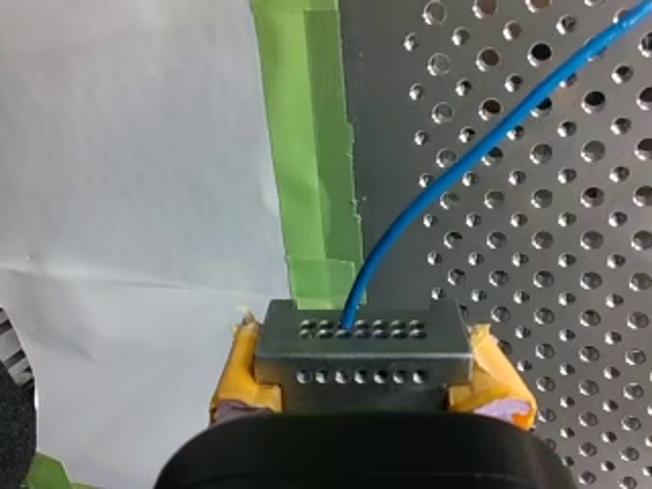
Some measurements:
1. Distance from the spot at (13,49) to the spot at (622,404)?
Options: 0.371 m | 0.195 m
0.371 m
2. Distance from the spot at (212,235) to the spot at (437,104)?
Options: 0.149 m | 0.098 m
0.149 m
3. Distance from the spot at (58,359) to the spot at (428,280)?
Options: 0.223 m | 0.452 m | 0.318 m
0.318 m
4. Is the spot at (58,359) nearer the camera than the spot at (212,235) is?
Options: No | Yes
No
